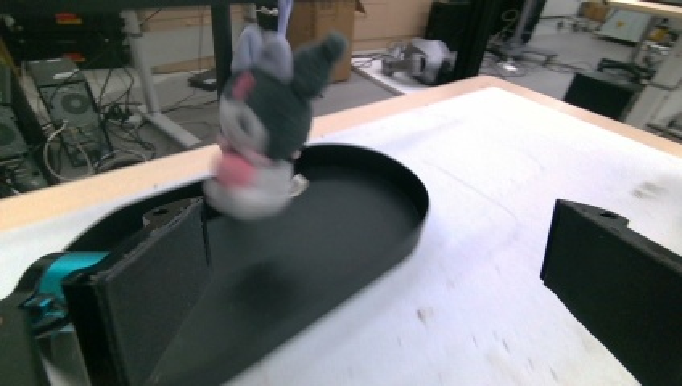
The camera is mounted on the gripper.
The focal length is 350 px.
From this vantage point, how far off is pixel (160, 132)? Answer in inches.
66.8
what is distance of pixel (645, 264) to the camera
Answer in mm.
68
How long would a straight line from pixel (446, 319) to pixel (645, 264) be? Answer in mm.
196
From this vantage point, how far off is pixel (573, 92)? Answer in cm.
197.2
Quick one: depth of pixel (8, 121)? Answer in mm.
1072
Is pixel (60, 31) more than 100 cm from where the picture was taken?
Yep.
